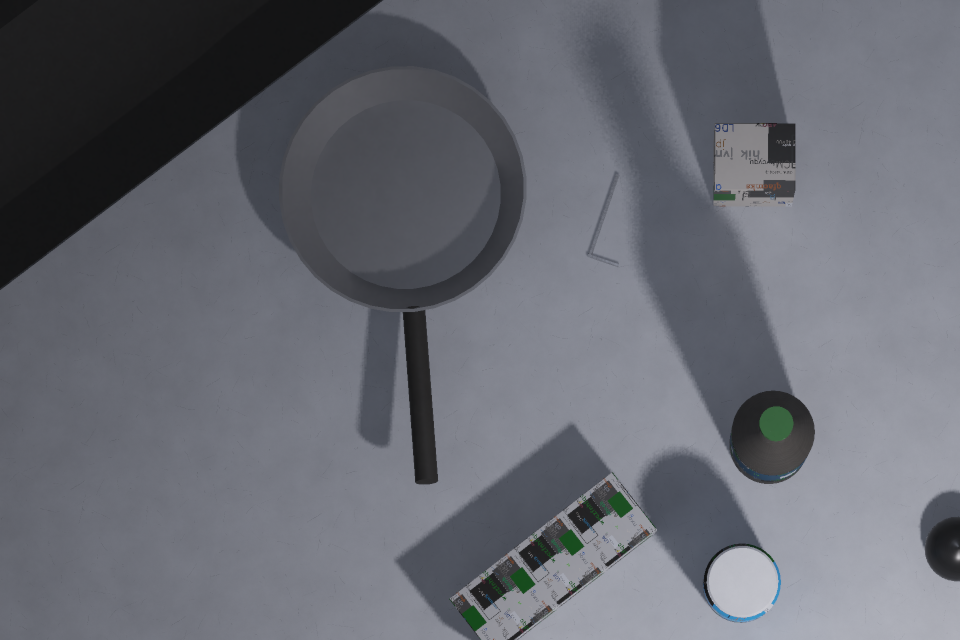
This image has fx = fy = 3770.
**Question:** In this picture, how far from the camera is point 383,70? Reply in plain English.
**Answer:** About 3.65 m from the camera.

**Question:** Depth estimate for the bottle at pixel 771,437, please. Reply in plain English.
**Answer:** The bottle at pixel 771,437 sits about 3.34 m away.

**Question:** I need the actual distance from the box at pixel 754,164 to the pan at pixel 404,205, not the on-screen one. Reply in plain English.
**Answer:** Approximately 0.36 m.

**Question:** Give the depth of point 395,242 relative to the camera. Reply in plain English.
**Answer:** The camera is 3.67 m from point 395,242.

**Question:** What's the length of the vector from the bottle at pixel 771,437 to point 892,137? Reply in plain English.
**Answer:** They're about 0.45 m apart.

**Question:** What's the spatial distance between point 395,242 and point 334,174? Reply in plain English.
**Answer:** 0.09 m or so.

